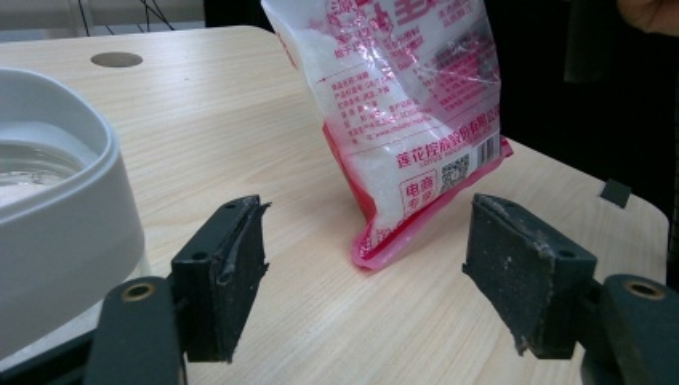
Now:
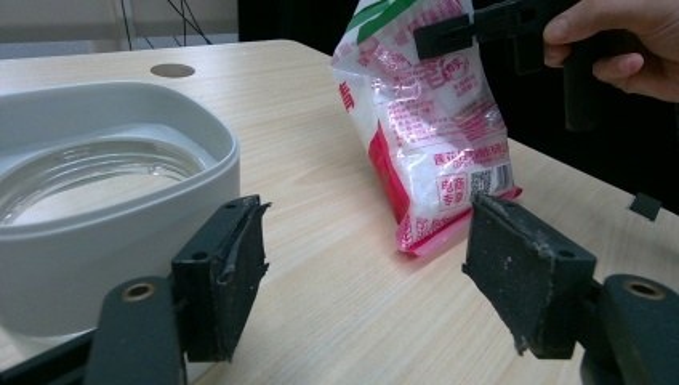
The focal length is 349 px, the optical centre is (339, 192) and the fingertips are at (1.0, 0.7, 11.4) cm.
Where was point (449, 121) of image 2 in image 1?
[413, 104]
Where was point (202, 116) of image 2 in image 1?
[83, 111]
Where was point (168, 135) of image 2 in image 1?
[51, 136]
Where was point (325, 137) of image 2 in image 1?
[284, 129]
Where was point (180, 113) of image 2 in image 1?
[62, 108]
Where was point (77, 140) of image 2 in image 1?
out of view
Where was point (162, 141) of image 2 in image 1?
[41, 144]
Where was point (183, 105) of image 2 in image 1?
[61, 97]
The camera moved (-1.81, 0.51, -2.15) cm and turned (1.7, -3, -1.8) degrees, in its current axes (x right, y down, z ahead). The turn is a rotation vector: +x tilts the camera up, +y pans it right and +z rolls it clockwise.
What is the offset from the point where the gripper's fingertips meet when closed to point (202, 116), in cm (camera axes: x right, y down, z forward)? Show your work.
In image 1: (83, 111)
Lens distortion: small
With the camera's turn undone = (83, 111) rotated by (-1.7, 3, 1.8) degrees = (114, 117)
Parallax in x = 114 − 202 = -88 px
Pixels from centre = 114 − 339 = -225 px
Depth = (focal length × move right − pixels from centre × move ahead) ÷ parallax = (349 × (-1.81) − (-225) × (-2.15)) ÷ (-88) = (-631.69 − 483.75) ÷ (-88) = -1115.44 ÷ (-88) = 12.7 cm
Right of the camera = (x − centre x) × depth ÷ focal length = (202 − 339) × 12.7 ÷ 349 = -5.0 cm
Down from the camera = (y − centre y) × depth ÷ focal length = (116 − 192) × 12.7 ÷ 349 = -2.8 cm
From the fingertips = (right, down, depth) − fingertips = (-5.0, -2.8, 12.7) − (1.0, 0.7, 11.4) = (-6.0, -3.5, 1.3) cm
Between the fingers? no
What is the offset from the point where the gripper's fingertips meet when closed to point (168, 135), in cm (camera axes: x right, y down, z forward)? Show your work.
In image 1: (51, 136)
Lens distortion: small
With the camera's turn undone = (51, 136) rotated by (-1.7, 3, 1.8) degrees = (83, 140)
Parallax in x = 83 − 168 = -85 px
Pixels from centre = 83 − 339 = -256 px
Depth = (focal length × move right − pixels from centre × move ahead) ÷ parallax = (349 × (-1.81) − (-256) × (-2.15)) ÷ (-85) = (-631.69 − 550.4) ÷ (-85) = -1182.09 ÷ (-85) = 13.9 cm
Right of the camera = (x − centre x) × depth ÷ focal length = (168 − 339) × 13.9 ÷ 349 = -6.8 cm
Down from the camera = (y − centre y) × depth ÷ focal length = (135 − 192) × 13.9 ÷ 349 = -2.3 cm
From the fingertips = (right, down, depth) − fingertips = (-6.8, -2.3, 13.9) − (1.0, 0.7, 11.4) = (-7.8, -3.0, 2.5) cm
Between the fingers? no
